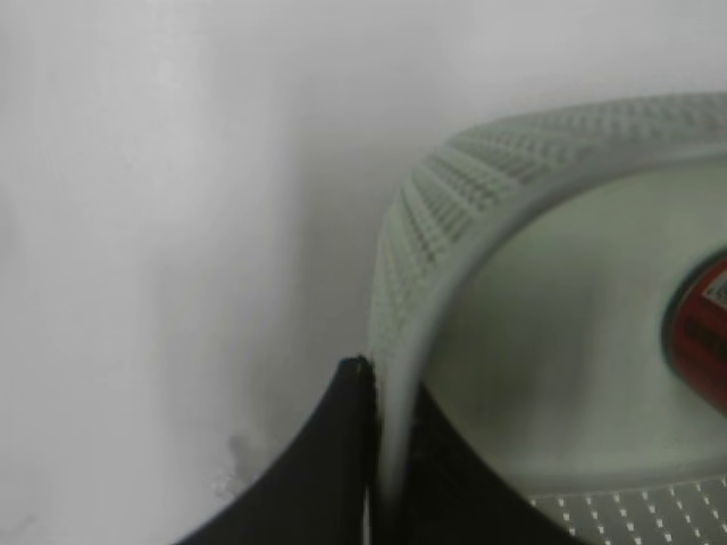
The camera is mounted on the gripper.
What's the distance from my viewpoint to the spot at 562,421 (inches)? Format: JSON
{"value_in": 7.7}

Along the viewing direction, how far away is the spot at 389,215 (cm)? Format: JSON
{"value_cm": 18.2}

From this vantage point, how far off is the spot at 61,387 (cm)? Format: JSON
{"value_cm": 19.3}

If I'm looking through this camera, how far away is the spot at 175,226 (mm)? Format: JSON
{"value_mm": 183}

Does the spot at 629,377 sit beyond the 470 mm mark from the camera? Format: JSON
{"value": false}

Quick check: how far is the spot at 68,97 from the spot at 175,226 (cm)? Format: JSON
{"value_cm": 4.8}

